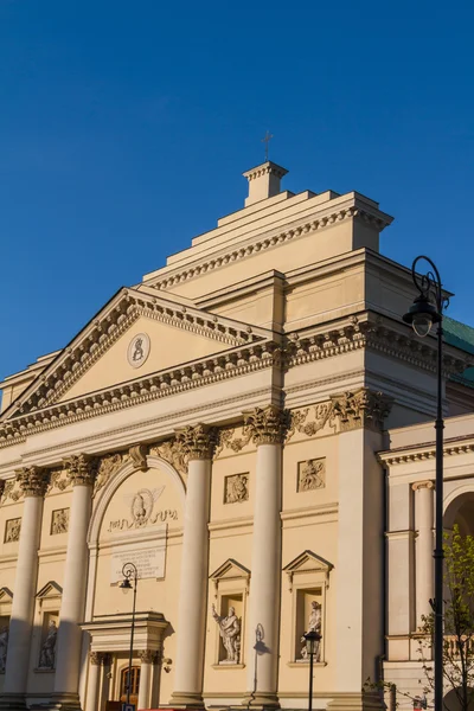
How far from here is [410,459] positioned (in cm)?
3219

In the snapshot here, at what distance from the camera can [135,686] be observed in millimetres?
37812

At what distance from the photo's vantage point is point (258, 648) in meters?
33.2

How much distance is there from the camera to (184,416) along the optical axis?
3828 cm

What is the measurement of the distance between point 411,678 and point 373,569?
3.12m

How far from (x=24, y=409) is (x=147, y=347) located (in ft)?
24.5

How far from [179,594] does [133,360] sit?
29.9 feet

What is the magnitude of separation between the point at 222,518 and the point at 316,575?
178 inches

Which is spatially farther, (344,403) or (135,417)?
(135,417)

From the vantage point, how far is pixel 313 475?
1345 inches

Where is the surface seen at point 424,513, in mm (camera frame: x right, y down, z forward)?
(5186, 4368, 31453)

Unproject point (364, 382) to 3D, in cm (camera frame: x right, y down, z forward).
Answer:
(371, 78, 3319)

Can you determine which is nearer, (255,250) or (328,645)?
(328,645)

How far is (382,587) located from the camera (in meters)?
31.8

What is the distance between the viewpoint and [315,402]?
34.6m

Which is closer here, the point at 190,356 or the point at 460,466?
the point at 460,466

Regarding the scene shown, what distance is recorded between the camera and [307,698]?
105ft

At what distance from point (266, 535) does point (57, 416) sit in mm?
12970

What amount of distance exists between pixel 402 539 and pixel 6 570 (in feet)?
66.0

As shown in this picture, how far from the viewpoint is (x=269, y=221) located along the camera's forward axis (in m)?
41.4

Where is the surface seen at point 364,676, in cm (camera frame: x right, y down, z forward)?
(344, 866, 3077)
